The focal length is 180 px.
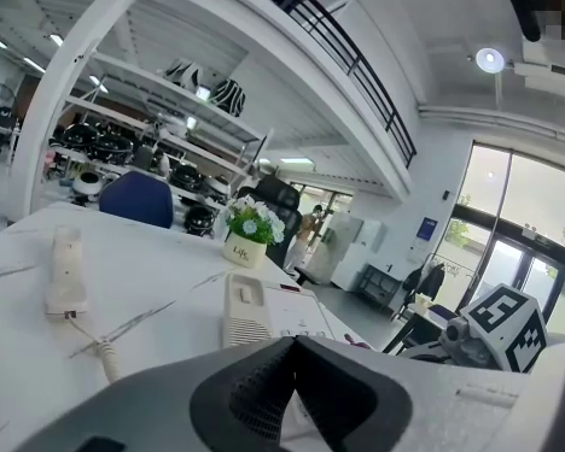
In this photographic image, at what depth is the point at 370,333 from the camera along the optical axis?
2087 mm

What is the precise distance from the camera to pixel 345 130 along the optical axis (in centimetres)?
229.7

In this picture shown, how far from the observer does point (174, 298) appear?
0.253 m

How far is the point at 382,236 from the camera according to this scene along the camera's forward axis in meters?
3.621

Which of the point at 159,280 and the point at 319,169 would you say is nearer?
the point at 159,280

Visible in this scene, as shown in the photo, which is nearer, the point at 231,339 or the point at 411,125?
the point at 231,339

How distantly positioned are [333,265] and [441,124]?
4.330 meters

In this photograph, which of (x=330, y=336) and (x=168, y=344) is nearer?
(x=168, y=344)

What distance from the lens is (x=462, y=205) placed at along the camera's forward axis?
2719 millimetres

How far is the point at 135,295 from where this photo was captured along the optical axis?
8.46 inches

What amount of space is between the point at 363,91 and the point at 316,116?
2.803ft

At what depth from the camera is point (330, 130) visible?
2.996 meters

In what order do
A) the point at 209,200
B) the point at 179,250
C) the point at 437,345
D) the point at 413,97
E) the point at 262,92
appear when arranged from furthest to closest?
the point at 413,97 → the point at 262,92 → the point at 209,200 → the point at 179,250 → the point at 437,345

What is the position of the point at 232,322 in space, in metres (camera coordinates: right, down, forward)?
(-0.058, 0.107, 0.185)

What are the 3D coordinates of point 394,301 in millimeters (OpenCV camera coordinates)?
(2183, 1464, 3012)

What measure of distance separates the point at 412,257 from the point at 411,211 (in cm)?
98.0

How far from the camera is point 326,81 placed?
1832 millimetres

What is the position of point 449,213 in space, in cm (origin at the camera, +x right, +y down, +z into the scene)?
(319.9, -30.9, 274.8)

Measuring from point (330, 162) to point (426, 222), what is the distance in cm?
255.6

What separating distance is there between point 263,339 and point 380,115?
3.704 metres

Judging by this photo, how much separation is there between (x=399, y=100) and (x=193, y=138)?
18.619 ft

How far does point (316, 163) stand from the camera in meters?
4.758

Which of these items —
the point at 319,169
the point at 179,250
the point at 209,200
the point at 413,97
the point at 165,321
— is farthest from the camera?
the point at 319,169
